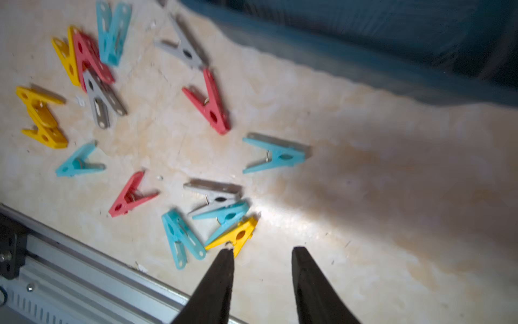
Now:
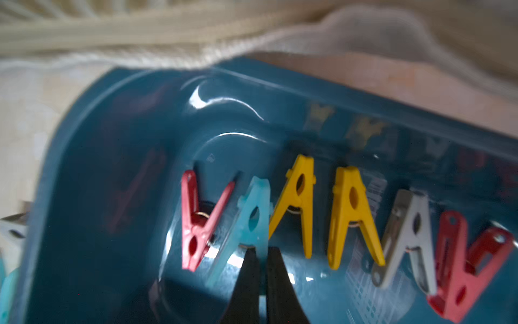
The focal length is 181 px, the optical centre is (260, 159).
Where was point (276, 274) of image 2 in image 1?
on the gripper
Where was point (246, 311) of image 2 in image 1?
on the gripper
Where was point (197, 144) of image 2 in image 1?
out of view
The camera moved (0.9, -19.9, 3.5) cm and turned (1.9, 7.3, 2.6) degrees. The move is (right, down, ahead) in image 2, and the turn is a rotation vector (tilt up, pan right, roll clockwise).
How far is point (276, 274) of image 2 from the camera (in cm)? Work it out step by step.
Same point in image 1: it moves with the camera, so can't triangulate
Depth ~ 7.2 cm
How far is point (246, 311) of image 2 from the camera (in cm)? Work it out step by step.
Same point in image 1: it moves with the camera, so can't triangulate
Depth ~ 5.7 cm
